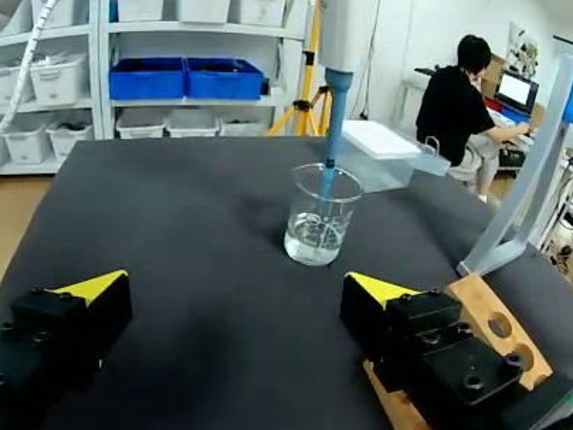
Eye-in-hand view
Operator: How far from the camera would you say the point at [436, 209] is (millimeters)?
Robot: 419 millimeters
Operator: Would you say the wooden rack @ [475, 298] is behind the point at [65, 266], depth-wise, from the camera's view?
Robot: no
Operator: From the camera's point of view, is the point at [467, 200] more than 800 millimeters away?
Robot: no
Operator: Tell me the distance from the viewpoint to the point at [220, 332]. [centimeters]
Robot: 21.5 centimeters
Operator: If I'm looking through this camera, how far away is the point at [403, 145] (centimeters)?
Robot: 43.5 centimeters
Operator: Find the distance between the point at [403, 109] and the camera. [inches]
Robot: 95.2 inches
